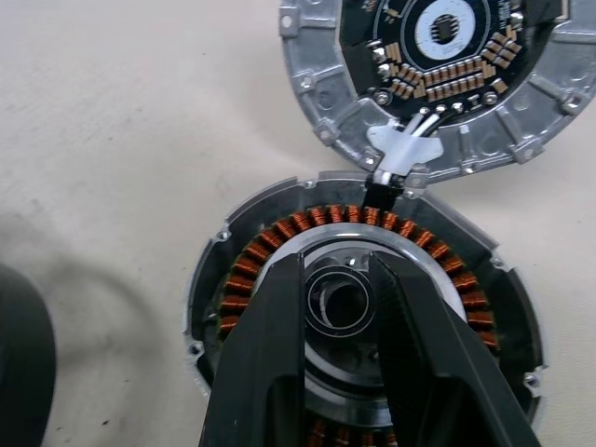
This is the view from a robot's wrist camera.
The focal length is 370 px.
Q1. Identify the one closer to the camera: the lid located at (437, 79) or the surface at (428, 293).
A1. The nearer one is the surface at (428, 293).

Q2. As seen in the photo, which lies farther from the camera: the motor housing located at (362, 316) or the surface at (121, 125)?
A2. The surface at (121, 125), by depth.

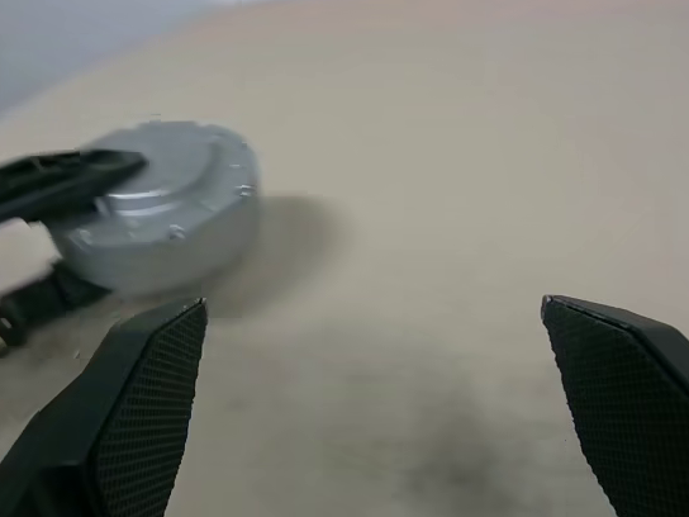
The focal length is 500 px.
Q3. Identify the one closer to the camera: the surface at (687, 387) or the lid located at (166, 175).
A3. The nearer one is the surface at (687, 387).

Q4. As seen in the photo, which lies farther from the camera: the surface at (418, 344) or the surface at (511, 512)?
A4. The surface at (418, 344), by depth.

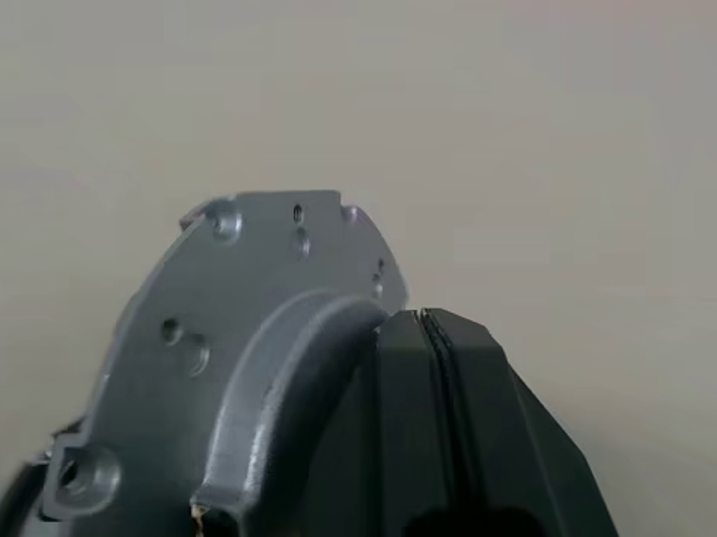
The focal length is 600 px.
Q5. Identify the one closer to the camera: the surface at (98, 403) or the surface at (300, 208).
A5. The nearer one is the surface at (98, 403).

Q6. As seen in the photo, which lies farther from the camera: the surface at (176, 464) or the surface at (353, 330)?
A6. The surface at (353, 330), by depth.

